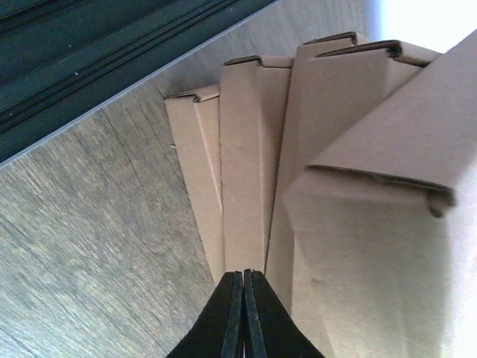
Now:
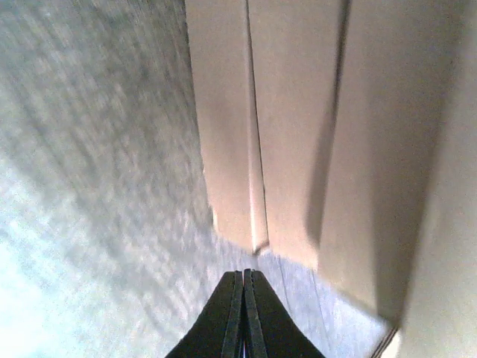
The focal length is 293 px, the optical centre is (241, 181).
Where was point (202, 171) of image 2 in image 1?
hidden
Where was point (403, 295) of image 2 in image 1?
out of view
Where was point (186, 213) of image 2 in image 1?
hidden
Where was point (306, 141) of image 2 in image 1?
hidden
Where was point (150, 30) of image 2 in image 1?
[181, 246]
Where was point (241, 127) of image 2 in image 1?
hidden
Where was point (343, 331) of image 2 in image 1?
out of view
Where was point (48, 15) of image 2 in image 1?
[135, 267]
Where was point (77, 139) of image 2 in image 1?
[152, 313]
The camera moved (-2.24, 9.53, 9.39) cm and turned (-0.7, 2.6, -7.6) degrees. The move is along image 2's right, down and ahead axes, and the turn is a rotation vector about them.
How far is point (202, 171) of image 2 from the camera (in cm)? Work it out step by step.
Same point in image 1: hidden, so can't triangulate
Estimated depth ≈ 14.5 cm
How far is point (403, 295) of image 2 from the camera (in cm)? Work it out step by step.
Same point in image 1: out of view, so can't triangulate
Estimated depth ≈ 7.9 cm
